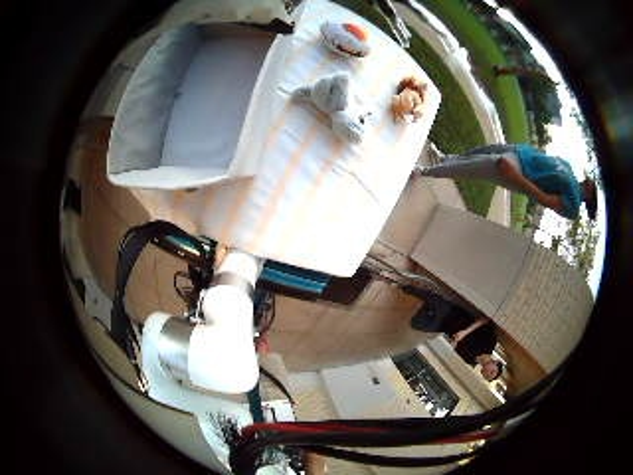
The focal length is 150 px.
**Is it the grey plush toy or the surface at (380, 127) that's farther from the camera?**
The surface at (380, 127).

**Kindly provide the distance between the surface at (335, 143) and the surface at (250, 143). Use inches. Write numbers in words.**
Seven inches.

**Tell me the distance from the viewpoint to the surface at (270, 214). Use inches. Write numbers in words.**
Twelve inches.

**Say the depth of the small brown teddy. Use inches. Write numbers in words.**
Ten inches.

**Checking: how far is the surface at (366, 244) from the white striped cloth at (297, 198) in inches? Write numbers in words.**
Nine inches.

